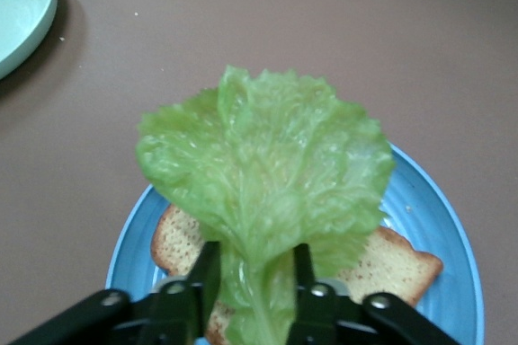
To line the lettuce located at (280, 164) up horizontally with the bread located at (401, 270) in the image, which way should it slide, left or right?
right
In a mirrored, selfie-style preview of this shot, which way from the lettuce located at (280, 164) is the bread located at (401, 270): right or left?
left
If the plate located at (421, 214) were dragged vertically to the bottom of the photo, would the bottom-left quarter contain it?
no
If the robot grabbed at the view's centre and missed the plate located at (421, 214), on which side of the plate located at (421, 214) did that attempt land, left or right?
left
